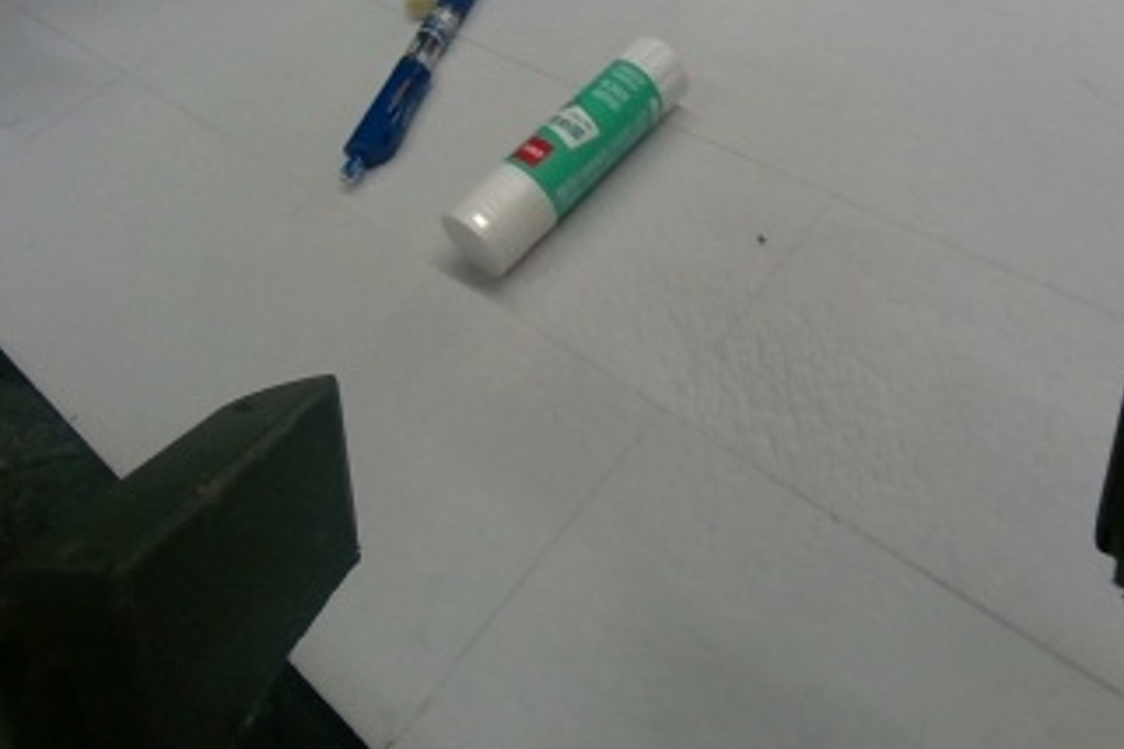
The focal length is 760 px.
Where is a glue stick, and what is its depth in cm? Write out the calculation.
Pixel: (569, 155)
Edge pixels: (464, 254), (673, 57)
Size in the image = sqrt((673 - 464)^2 + (254 - 57)^2) = 287 px
Real size ≈ 9.7 cm
Distance = focal length * real size / size in the image = 760 * 9.7 / 287 = 25.7 cm
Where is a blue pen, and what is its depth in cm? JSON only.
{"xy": [379, 134], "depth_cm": 27.7}
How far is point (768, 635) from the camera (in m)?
0.18
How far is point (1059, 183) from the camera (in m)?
0.24
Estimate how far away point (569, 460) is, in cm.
20.9
